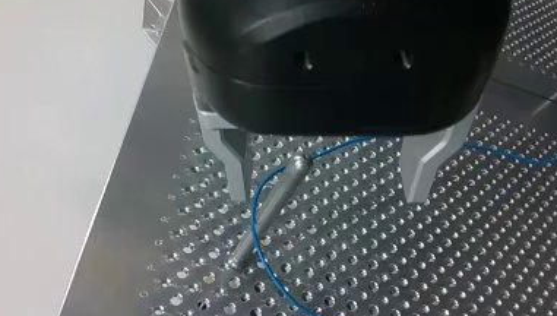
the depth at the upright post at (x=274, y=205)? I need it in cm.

Close to 26.9 cm.

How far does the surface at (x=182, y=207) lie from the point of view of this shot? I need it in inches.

Approximately 14.4 in.

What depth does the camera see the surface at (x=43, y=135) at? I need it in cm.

I'd estimate 36.6 cm.

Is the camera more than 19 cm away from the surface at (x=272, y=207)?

Yes

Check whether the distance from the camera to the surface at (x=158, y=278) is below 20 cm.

No

